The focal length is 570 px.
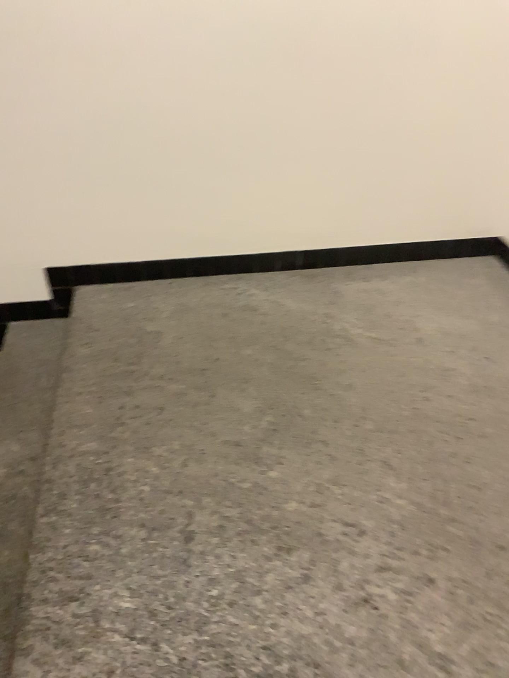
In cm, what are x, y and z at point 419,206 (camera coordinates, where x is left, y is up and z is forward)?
(-72, 55, 248)

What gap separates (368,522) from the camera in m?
1.50

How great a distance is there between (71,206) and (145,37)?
26.8 inches

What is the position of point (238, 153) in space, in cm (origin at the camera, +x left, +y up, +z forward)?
(6, 69, 219)

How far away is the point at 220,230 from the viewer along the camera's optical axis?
2.38 m

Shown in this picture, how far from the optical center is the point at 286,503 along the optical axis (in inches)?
60.8

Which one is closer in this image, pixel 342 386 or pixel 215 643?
pixel 215 643

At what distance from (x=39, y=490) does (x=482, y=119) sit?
213cm

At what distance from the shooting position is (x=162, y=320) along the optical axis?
2.19 m

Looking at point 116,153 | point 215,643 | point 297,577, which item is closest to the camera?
point 215,643

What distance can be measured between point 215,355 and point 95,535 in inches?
30.5

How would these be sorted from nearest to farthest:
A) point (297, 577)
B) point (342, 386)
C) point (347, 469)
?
point (297, 577) → point (347, 469) → point (342, 386)

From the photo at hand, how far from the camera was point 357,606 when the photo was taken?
4.33 feet

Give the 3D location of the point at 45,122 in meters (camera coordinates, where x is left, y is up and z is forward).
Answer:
(0.73, 0.74, 1.99)

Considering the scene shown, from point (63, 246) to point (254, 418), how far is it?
1.11m

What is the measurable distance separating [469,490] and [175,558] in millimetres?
832

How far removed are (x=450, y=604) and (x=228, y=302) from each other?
53.6 inches

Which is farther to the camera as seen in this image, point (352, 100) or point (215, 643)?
point (352, 100)

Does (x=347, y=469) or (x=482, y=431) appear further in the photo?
(x=482, y=431)

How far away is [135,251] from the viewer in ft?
7.77

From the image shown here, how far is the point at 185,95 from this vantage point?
2018 millimetres

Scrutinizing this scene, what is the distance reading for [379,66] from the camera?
2076 mm

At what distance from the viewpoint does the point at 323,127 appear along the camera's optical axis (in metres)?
2.18
